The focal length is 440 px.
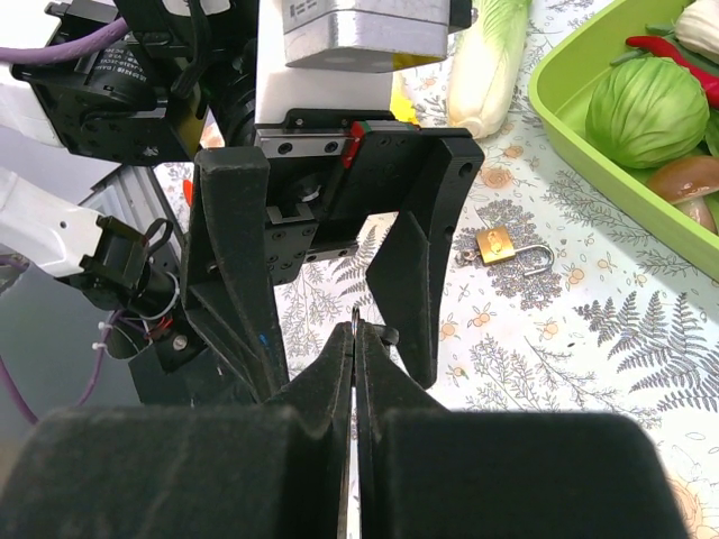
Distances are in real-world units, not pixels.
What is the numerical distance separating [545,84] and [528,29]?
181 mm

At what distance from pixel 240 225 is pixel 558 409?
34.5cm

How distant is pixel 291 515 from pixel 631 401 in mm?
397

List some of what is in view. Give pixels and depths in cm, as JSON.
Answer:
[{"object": "brass padlock", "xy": [497, 243], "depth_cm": 44.4}]

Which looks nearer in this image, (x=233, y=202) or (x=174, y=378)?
(x=233, y=202)

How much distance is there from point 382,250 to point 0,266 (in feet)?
2.507

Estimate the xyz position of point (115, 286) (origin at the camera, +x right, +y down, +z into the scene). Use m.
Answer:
(-0.254, 0.013, 0.455)

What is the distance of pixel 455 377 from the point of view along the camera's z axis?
0.410 meters

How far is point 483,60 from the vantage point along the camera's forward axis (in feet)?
1.565

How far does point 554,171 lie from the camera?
0.469 metres

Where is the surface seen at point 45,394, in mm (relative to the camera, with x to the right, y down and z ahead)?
(-415, 159, 576)

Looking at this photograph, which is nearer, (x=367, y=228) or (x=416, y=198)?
(x=416, y=198)

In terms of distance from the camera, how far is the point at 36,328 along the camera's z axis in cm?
64.0

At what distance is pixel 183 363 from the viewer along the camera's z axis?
52.0 cm

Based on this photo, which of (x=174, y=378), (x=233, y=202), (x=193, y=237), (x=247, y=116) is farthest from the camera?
(x=174, y=378)

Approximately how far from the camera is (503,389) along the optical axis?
39.1 cm

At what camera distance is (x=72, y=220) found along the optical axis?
41.9 centimetres

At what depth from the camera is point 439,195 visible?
0.645 feet
